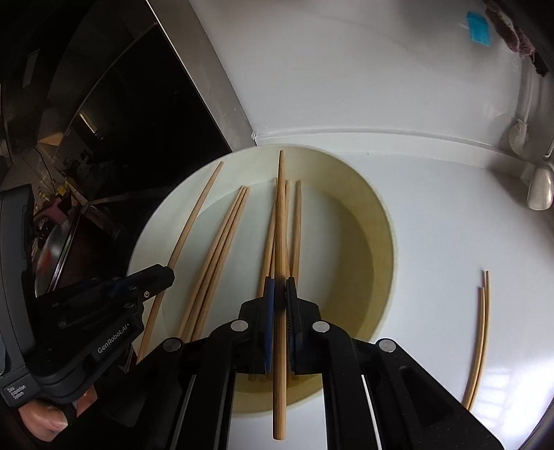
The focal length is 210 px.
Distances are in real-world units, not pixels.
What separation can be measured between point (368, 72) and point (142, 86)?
30.6 cm

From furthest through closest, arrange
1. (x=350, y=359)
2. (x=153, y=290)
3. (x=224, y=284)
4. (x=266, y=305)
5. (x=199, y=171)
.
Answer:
(x=199, y=171)
(x=224, y=284)
(x=153, y=290)
(x=266, y=305)
(x=350, y=359)

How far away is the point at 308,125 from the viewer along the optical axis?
307mm

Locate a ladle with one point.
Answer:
[540, 189]

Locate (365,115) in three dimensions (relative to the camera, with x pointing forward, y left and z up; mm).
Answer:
(260, -129, 176)

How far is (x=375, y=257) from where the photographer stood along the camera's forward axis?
0.184m

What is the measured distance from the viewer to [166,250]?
26.8 cm

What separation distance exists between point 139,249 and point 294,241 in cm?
19.3

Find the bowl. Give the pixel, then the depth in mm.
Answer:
[381,221], 161 mm

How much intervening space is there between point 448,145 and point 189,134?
39.6 cm

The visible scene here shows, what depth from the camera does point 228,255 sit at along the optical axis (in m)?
0.245

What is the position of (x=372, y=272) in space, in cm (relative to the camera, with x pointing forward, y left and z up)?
(18.5, -8.9, -3.6)

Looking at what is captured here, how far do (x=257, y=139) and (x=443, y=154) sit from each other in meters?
0.317

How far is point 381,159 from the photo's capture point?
28.8 centimetres

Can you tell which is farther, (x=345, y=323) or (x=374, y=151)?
(x=374, y=151)

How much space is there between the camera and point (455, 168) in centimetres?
23.9

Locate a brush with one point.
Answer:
(519, 132)

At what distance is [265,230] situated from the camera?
0.248 metres

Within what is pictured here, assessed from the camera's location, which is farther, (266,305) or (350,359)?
(266,305)

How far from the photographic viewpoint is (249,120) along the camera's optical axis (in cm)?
32.2
